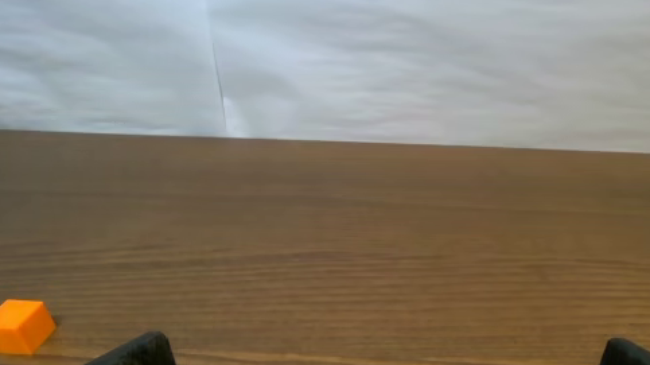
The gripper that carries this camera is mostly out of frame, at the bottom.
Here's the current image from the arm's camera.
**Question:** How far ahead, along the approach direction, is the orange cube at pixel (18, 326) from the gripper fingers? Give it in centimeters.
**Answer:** Approximately 14.9 cm.

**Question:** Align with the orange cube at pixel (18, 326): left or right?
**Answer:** Left, judging by the image.

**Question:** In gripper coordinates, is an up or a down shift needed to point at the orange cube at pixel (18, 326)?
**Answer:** It's down.

